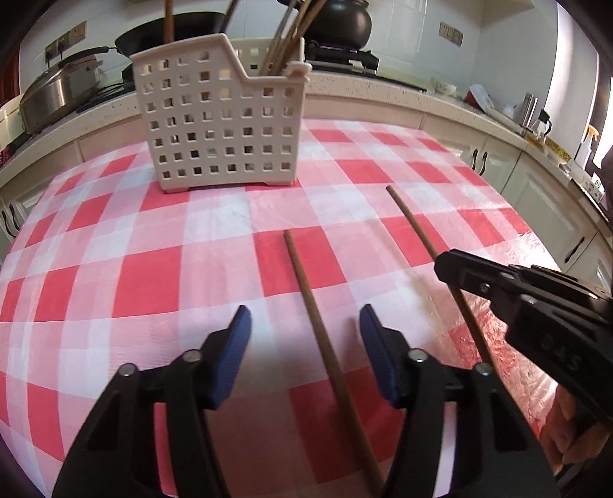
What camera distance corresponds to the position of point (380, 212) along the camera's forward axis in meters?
0.213

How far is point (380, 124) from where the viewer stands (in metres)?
0.420

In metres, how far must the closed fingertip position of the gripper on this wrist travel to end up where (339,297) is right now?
0.029

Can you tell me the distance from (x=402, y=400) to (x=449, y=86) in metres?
1.012

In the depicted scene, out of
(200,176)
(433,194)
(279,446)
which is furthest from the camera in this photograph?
(433,194)

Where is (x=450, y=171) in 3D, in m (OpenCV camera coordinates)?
(0.234, -0.131, 0.315)

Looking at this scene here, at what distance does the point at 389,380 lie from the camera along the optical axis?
0.070m

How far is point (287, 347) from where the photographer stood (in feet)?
0.408

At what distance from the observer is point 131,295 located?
0.132 meters

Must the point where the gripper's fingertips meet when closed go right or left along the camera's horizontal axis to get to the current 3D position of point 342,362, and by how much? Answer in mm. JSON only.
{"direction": "right", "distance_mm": 21}

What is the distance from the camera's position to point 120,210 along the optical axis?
0.620 feet

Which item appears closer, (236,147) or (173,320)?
(173,320)

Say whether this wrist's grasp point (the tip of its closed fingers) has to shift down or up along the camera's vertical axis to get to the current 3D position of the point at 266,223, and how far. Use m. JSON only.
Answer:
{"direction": "up", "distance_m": 0.058}

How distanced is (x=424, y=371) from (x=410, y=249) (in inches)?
5.32

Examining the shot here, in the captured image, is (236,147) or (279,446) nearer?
(279,446)

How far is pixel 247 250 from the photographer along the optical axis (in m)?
0.169

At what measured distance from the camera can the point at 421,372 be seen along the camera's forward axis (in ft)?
0.216

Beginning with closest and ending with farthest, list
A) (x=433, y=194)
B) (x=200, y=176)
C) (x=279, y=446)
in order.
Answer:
(x=279, y=446)
(x=200, y=176)
(x=433, y=194)

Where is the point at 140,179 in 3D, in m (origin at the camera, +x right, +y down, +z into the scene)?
(-0.203, -0.089, 0.229)

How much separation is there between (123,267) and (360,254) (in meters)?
0.188

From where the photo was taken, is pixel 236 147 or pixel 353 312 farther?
pixel 236 147

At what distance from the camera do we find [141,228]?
0.175 m

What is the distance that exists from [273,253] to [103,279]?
14.3 centimetres

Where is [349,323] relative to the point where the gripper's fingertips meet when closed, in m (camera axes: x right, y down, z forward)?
(0.027, 0.009, 0.007)

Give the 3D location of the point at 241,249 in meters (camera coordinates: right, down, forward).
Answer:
(-0.047, -0.002, 0.170)

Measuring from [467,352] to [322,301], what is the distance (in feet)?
0.366

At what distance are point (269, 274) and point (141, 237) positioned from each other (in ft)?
0.396
